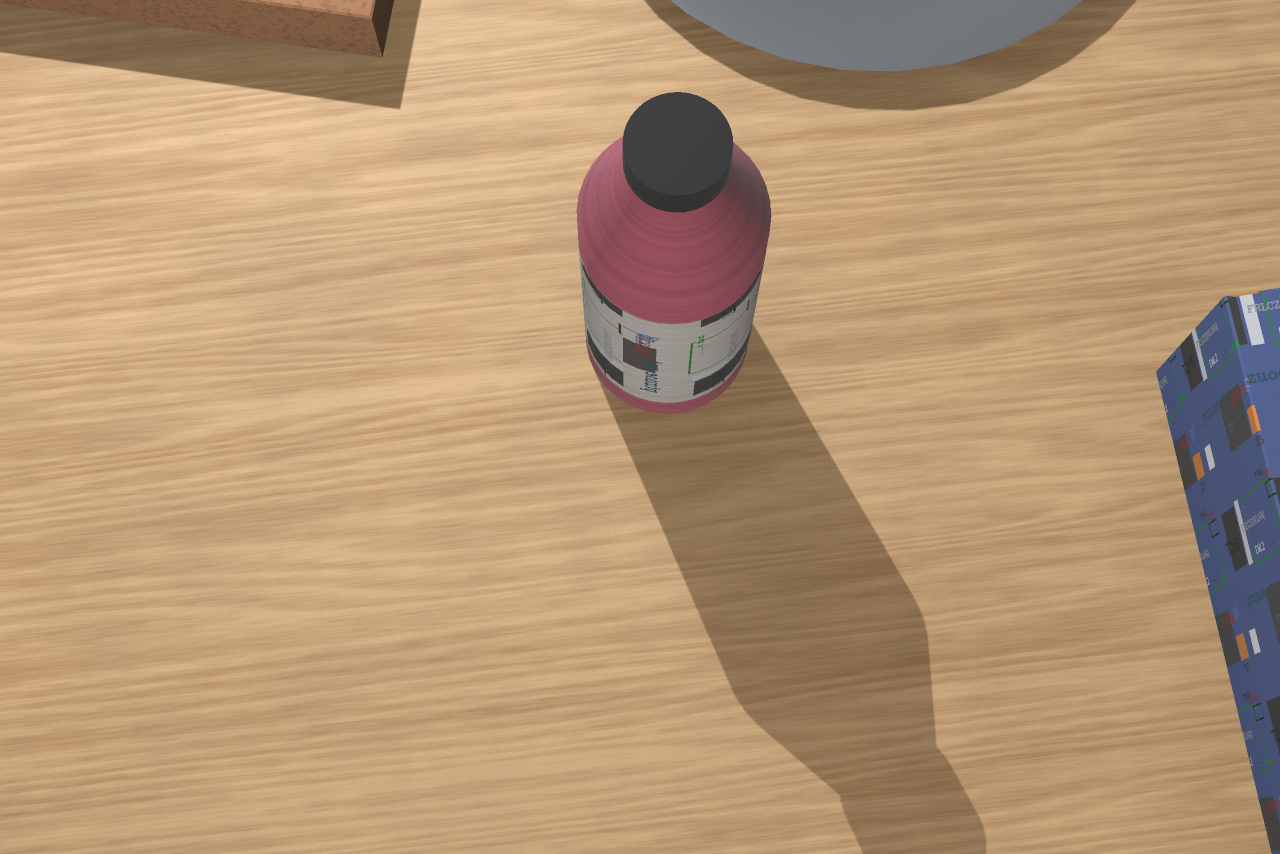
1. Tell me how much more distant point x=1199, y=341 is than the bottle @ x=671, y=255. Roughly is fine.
About 9 cm.
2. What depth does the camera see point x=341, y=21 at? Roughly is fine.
71 cm from the camera.
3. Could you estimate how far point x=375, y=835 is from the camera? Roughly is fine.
67 cm.
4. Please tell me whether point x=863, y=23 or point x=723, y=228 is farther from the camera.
Point x=863, y=23.
